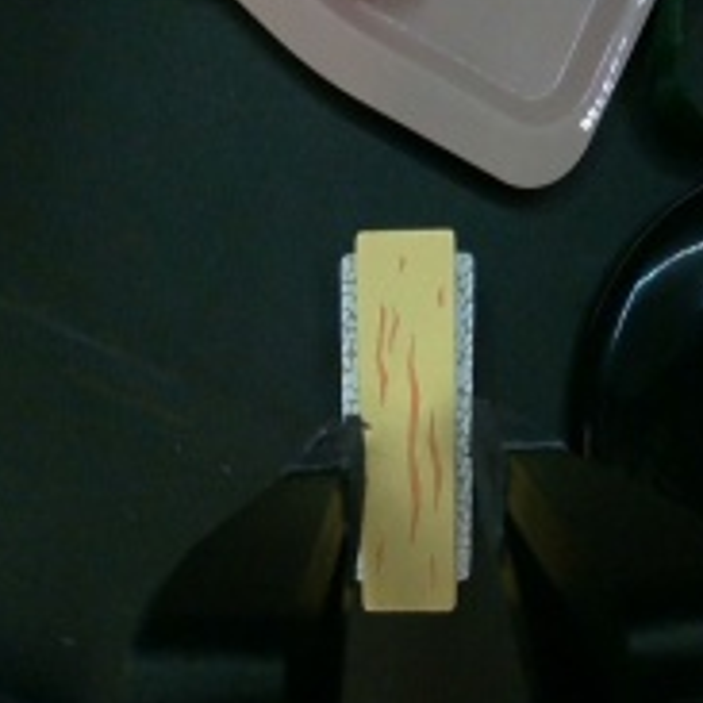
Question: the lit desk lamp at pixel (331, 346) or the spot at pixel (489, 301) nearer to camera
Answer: Not in frame.

